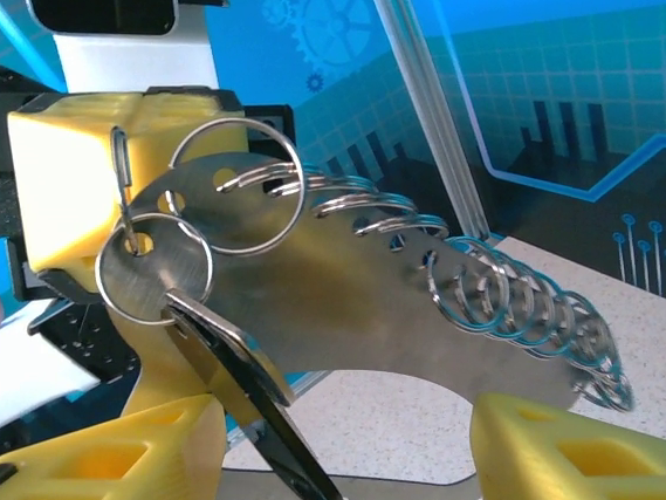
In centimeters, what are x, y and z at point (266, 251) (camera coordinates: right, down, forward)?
(-1.4, 0.0, 9.4)

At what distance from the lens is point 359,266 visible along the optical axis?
10.6cm

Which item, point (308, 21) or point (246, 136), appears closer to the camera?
point (246, 136)

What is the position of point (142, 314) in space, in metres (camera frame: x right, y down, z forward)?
(-0.034, 0.012, 0.082)

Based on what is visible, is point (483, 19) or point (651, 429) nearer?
point (651, 429)

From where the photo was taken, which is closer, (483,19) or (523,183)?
(483,19)

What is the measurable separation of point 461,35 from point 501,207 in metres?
0.327

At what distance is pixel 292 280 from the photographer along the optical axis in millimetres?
99

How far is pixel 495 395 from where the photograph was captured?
8.6 cm

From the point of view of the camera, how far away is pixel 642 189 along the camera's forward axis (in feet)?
1.862

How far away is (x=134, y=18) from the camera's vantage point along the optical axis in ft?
0.480

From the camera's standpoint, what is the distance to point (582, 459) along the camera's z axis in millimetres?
70

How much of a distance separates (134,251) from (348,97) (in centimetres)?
74.0

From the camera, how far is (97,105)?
0.110 m

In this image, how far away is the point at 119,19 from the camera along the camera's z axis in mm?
146

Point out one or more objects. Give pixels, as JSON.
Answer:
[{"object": "keyring", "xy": [119, 183]}, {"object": "key", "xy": [261, 423]}]

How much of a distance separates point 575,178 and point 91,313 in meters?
0.647
